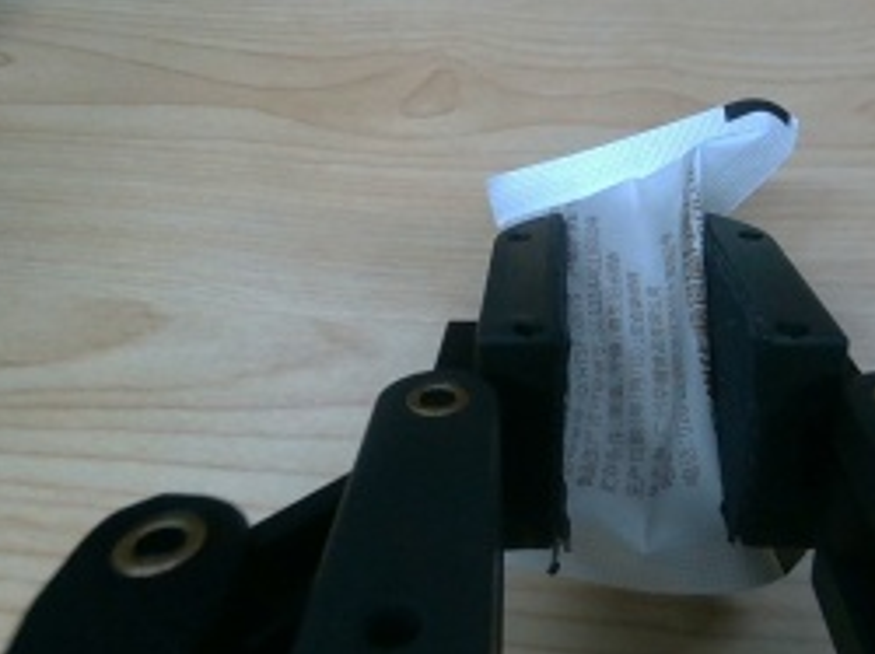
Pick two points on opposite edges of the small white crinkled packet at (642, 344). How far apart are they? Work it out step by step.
Real size ≈ 5.3 cm
Opposite edges: (642, 134), (642, 589)
Apparent size = 589 − 134 = 455 px
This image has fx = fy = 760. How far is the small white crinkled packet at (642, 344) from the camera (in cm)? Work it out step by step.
Distance = focal length × real size ÷ apparent size = 760 × 5.3 ÷ 455 = 8.9 cm
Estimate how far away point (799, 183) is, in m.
0.14
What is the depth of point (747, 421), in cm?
7.5
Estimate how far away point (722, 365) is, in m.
0.08
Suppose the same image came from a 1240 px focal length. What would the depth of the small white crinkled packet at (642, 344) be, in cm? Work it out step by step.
Distance = focal length × real size ÷ apparent size = 1240 × 5.3 ÷ 455 = 14.4 cm
